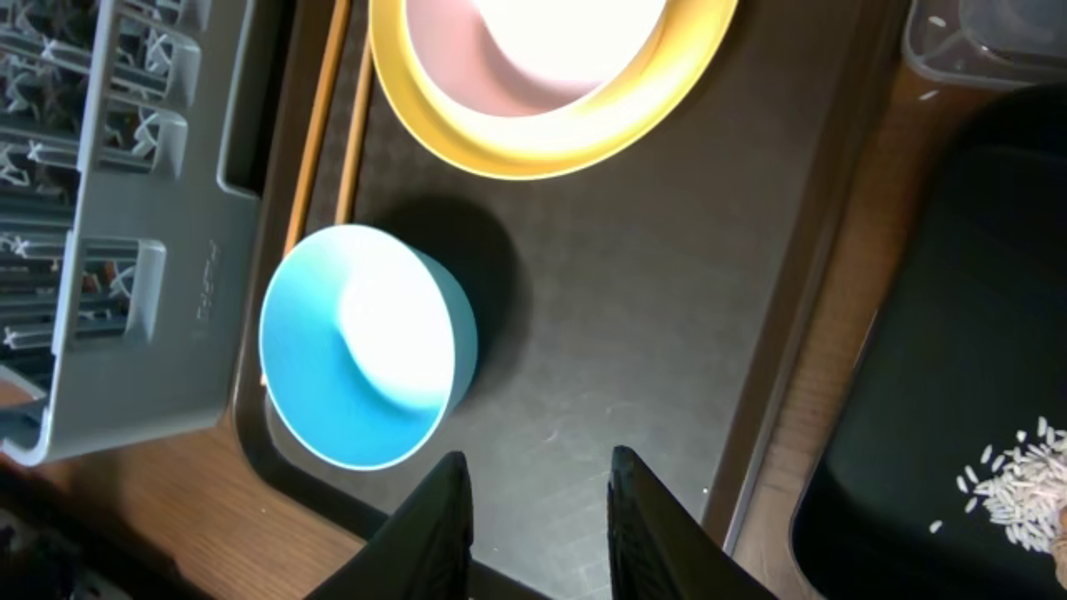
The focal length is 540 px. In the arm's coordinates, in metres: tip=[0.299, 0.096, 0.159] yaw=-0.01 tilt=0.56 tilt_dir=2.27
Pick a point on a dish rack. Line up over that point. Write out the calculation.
Dish rack: pixel (130, 90)
Going straight down, the gripper lands at: (667, 368)
Error right in the picture ≈ -0.248 m
Error up in the picture ≈ 0.135 m
Picture right, in the arm's axes = (cos(yaw), sin(yaw)) = (cos(-0.01), sin(-0.01)) = (1.000, -0.010)
Picture up, in the arm's axes = (-sin(yaw), cos(yaw)) = (0.010, 1.000)
Move = error right · picture right + error up · picture up = -0.248 · (1.000, -0.010) + 0.135 · (0.010, 1.000) = (-0.247, 0.137) m
Target = tip + move = (0.299, 0.096) + (-0.247, 0.137) = (0.052, 0.233) m
Length of the move = √((-0.247)² + 0.137²) = 0.282 m
Lined up before moving (within 0.02 m)? 0.282 ≥ 0.02, so no
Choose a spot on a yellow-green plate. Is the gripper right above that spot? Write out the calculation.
Yellow-green plate: pixel (542, 147)
Going straight down, the gripper lands at: (667, 368)
Error right in the picture ≈ -0.059 m
Error up in the picture ≈ 0.106 m
Picture right, in the arm's axes = (cos(yaw), sin(yaw)) = (cos(-0.01), sin(-0.01)) = (1.000, -0.010)
Picture up, in the arm's axes = (-sin(yaw), cos(yaw)) = (0.010, 1.000)
Move = error right · picture right + error up · picture up = -0.059 · (1.000, -0.010) + 0.106 · (0.010, 1.000) = (-0.058, 0.107) m
Target = tip + move = (0.299, 0.096) + (-0.058, 0.107) = (0.241, 0.203) m
Length of the move = √((-0.058)² + 0.107²) = 0.122 m
Lined up (within 0.02 m)? 0.122 ≥ 0.02, so no
